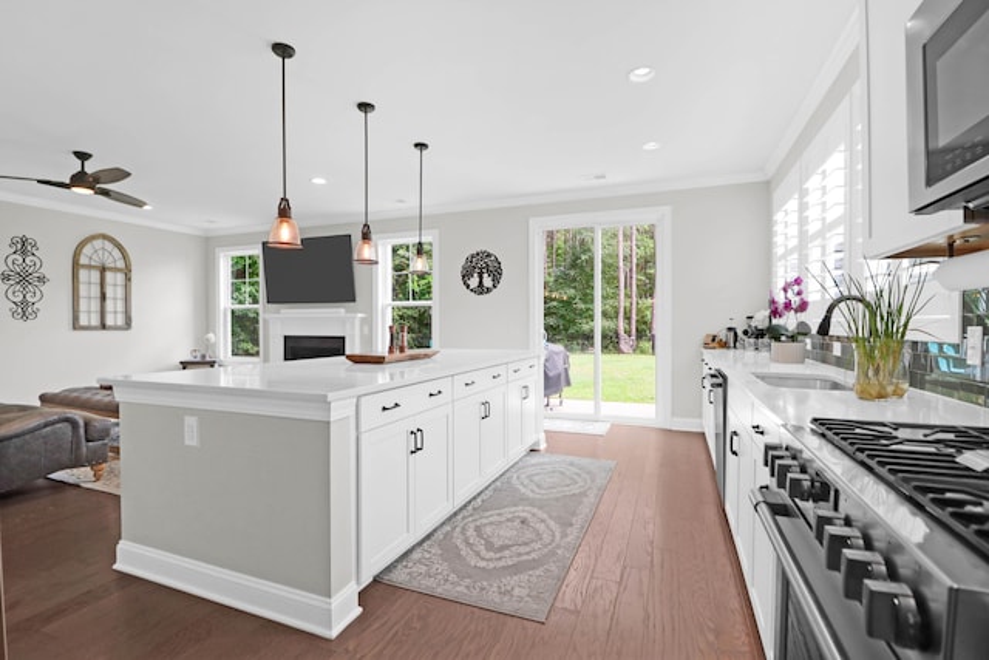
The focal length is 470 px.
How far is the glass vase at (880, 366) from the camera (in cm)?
160.9
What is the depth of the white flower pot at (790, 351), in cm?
291.4
